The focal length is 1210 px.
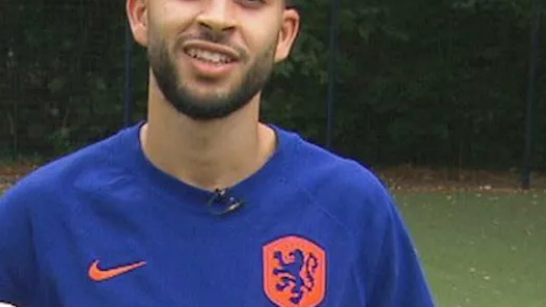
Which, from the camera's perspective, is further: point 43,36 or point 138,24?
point 43,36

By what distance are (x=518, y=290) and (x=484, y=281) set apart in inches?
14.0

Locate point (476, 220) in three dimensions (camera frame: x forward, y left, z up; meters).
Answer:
(11.93, -1.98, -0.65)

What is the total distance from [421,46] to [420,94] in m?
0.67

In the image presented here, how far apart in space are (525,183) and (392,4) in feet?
9.89

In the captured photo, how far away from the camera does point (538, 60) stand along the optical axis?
53.9ft

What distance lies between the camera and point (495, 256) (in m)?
9.56

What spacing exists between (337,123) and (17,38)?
438 centimetres

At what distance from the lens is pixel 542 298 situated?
25.9 ft

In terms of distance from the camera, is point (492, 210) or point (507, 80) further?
point (507, 80)

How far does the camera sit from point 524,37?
1664 centimetres

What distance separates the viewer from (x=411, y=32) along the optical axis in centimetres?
1660

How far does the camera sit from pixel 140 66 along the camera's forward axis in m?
15.0

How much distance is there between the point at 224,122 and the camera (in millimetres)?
1496

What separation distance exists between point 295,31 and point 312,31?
48.3ft

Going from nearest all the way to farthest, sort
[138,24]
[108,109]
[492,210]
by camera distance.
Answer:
[138,24] → [492,210] → [108,109]

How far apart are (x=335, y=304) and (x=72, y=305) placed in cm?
33

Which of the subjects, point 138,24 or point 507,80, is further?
point 507,80

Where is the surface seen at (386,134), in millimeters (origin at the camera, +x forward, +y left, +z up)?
(16503, -1523, 254)

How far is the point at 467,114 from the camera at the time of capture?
657 inches

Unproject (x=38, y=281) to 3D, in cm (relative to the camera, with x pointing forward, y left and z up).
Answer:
(152, 30, -16)

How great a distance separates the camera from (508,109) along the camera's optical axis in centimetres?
1657

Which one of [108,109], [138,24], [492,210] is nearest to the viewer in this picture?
[138,24]
